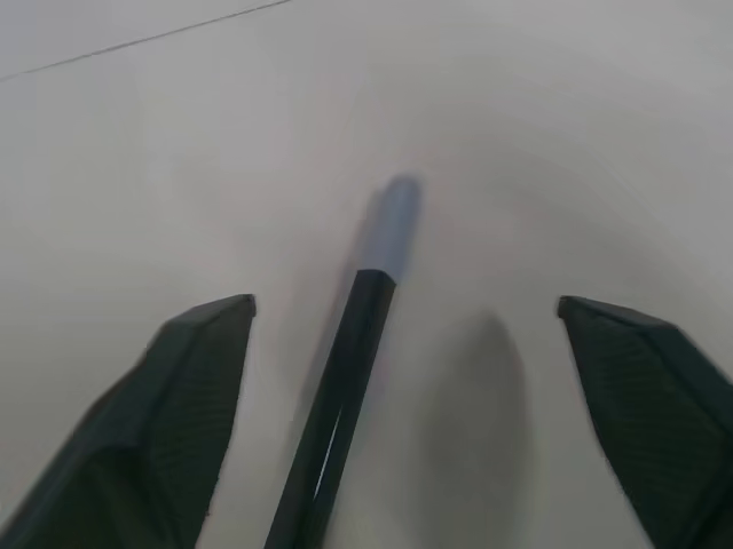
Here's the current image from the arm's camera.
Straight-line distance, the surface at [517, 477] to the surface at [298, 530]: 4.8 cm.
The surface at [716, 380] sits 6.2 cm from the camera.
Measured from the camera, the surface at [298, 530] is 8.8 cm away.
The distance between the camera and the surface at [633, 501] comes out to 7.4 cm.
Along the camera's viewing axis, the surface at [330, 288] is 12.6 cm out.
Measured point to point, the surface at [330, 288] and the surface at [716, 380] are 8.7 cm apart.
